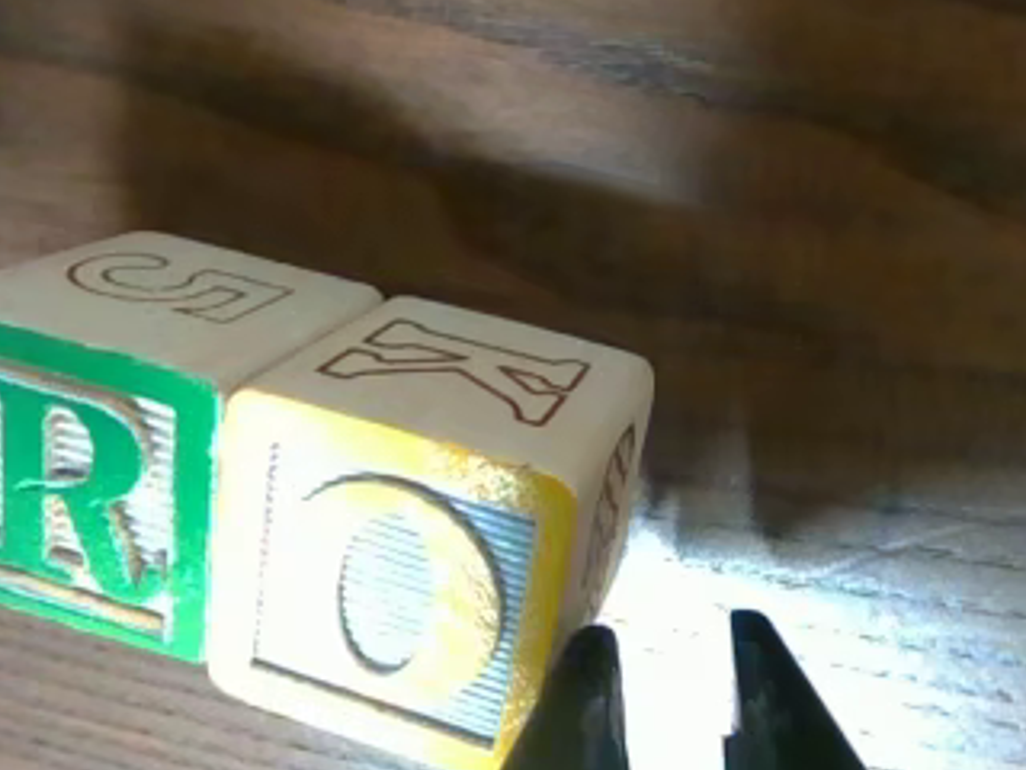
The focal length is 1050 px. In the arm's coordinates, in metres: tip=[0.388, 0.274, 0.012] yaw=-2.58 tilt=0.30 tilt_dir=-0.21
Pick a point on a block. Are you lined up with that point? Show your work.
Block: at (81, 354)
Going straight down, the gripper lands at: (679, 615)
Error right in the picture ≈ -0.045 m
Error up in the picture ≈ 0.034 m
Picture right, in the arm's axes = (cos(yaw), sin(yaw)) = (cos(-2.58), sin(-2.58)) = (-0.846, -0.533)
Picture up, in the arm's axes = (-sin(yaw), cos(yaw)) = (0.533, -0.846)
Move = error right × picture right + error up × picture up = -0.045 × (-0.846, -0.533) + 0.034 × (0.533, -0.846) = (0.056, -0.005) m
New position = tip + move = (0.388, 0.274) + (0.056, -0.005) = (0.444, 0.269) m
Distance to move = √(0.056² + (-0.005)²) = 0.056 m
Lined up (within 0.02 m)? 0.056 ≥ 0.02, so no
